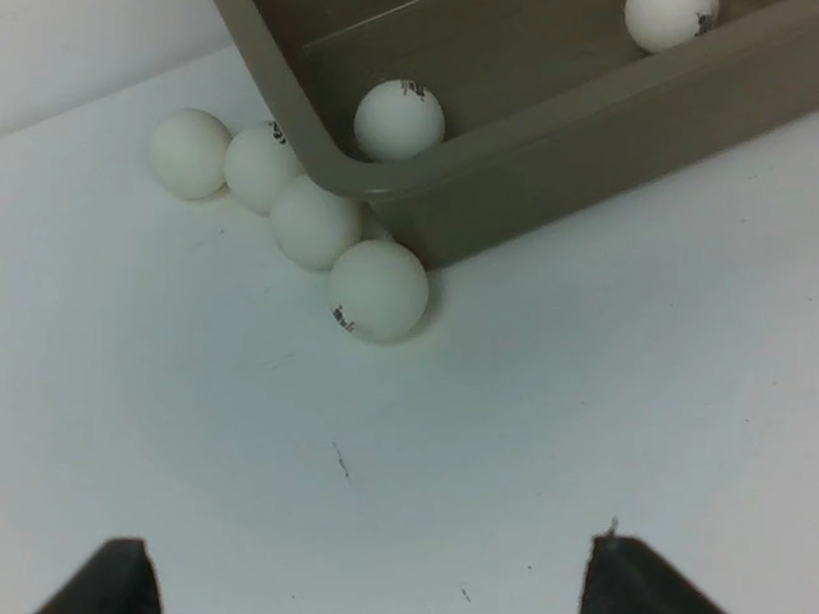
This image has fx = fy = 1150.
[request] If you trim the photo inward from its right edge, which gets cut off first, the plain ball at (379, 277) or the table tennis ball at (673, 1)?
[reply] the table tennis ball
[request] If this image were projected onto a thin translucent screen, which side of the plain ball at (379, 277) would the table tennis ball at (673, 1) seem to be on, right or left, to someone standing beside the projector?
[reply] right
[request] In top-left-origin pixel coordinates, would checking whether the y of the table tennis ball at (673, 1) is below the y of the plain ball at (379, 277) numerically return true?
[reply] yes
